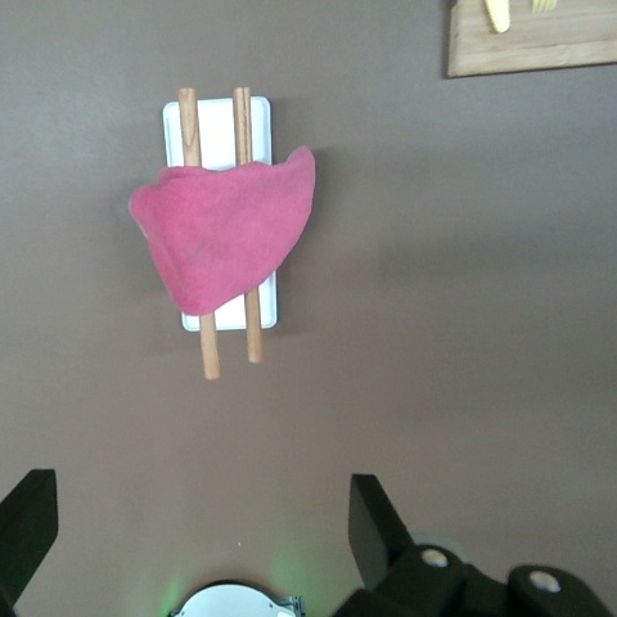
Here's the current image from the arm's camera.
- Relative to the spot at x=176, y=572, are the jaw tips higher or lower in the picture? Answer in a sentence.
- The jaw tips are higher in the picture.
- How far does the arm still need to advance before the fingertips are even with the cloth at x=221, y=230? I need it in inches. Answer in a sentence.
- The along-axis distance from the fingertips to the cloth at x=221, y=230 works out to 10 inches.
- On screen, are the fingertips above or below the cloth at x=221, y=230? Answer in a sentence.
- The fingertips appear below the cloth at x=221, y=230 in the shot.
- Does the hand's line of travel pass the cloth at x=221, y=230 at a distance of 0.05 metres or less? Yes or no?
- No
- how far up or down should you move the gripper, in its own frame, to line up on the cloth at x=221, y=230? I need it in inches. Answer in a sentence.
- The up/down offset of the cloth at x=221, y=230 from the tool axis, in the tool frame, is 4 inches up.
